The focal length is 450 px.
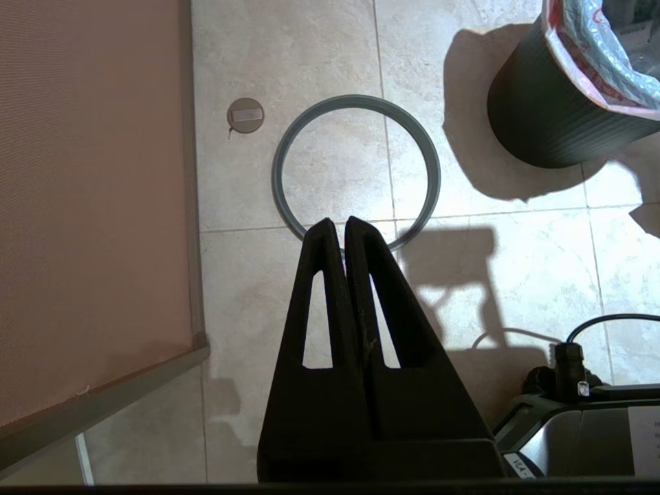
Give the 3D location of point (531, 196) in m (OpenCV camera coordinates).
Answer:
(0.312, -0.080, 0.725)

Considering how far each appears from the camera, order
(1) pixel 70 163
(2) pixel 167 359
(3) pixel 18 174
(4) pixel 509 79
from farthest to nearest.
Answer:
(4) pixel 509 79 > (2) pixel 167 359 > (1) pixel 70 163 > (3) pixel 18 174

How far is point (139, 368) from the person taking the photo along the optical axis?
42.5cm

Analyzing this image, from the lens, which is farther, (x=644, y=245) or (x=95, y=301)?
(x=644, y=245)

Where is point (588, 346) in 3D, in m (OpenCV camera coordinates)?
(0.389, 0.149, 0.701)

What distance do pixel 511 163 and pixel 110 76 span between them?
0.589 m

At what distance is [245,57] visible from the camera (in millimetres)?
728

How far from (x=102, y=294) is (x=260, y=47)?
53.2 centimetres

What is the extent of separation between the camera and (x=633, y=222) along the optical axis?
73.0cm

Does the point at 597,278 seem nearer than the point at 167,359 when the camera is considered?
No

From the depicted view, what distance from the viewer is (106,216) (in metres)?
0.372

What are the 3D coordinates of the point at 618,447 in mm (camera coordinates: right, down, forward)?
(265, 185, 428)

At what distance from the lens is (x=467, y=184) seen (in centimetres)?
72.0

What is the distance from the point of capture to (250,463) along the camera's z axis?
2.119 feet

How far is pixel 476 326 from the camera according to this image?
690 mm

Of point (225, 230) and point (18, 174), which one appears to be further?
point (225, 230)

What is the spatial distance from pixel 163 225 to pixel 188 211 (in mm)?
107

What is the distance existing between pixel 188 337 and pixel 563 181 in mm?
616

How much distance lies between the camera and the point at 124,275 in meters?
0.398

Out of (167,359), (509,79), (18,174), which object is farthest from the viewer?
(509,79)

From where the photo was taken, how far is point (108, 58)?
404 millimetres

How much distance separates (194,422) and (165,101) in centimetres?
44.9

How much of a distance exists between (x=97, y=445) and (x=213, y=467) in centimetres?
17.2
